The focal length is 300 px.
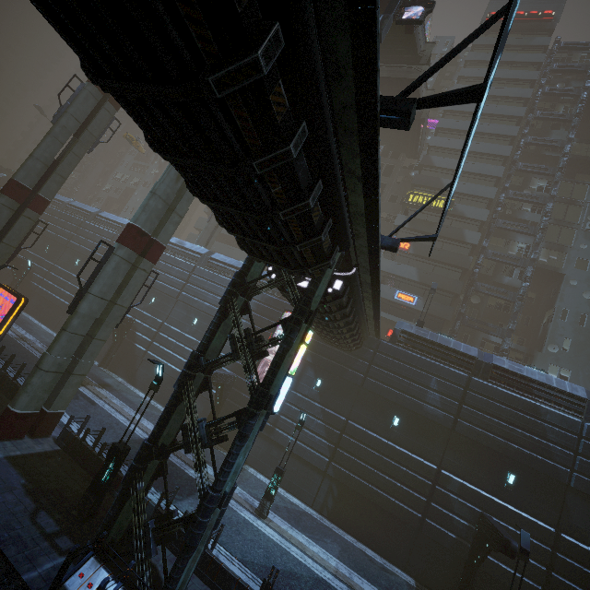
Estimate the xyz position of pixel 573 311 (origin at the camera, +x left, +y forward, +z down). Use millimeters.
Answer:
(-27931, 29547, 1616)

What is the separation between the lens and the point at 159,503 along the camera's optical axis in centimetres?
1112

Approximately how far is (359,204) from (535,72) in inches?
1878

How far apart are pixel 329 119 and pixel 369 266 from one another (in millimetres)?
6530

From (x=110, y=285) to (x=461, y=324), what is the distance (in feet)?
106

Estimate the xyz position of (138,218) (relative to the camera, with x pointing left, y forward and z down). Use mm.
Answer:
(7316, 13812, -3604)

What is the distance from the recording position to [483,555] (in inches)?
592

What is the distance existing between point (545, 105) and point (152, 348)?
2166 inches

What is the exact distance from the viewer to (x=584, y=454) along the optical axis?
16328 mm

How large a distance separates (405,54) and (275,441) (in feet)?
109

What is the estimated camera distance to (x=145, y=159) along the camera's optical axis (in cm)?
6134

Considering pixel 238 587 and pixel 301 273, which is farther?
pixel 238 587

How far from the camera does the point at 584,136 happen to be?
38375 mm

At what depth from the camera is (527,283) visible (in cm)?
2950

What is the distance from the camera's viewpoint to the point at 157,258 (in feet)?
50.0

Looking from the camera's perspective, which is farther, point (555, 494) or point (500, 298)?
point (500, 298)

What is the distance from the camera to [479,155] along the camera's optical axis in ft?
115

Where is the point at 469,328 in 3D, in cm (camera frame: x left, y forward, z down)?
(-1865, 3150, 359)

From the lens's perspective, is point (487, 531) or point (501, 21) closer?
point (487, 531)

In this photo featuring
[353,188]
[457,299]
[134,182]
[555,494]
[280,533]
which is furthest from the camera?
[134,182]

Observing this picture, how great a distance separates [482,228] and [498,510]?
29.1 m

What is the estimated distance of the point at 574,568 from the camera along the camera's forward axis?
1497 cm

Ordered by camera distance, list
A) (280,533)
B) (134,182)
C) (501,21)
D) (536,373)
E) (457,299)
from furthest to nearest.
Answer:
(134,182), (501,21), (457,299), (536,373), (280,533)
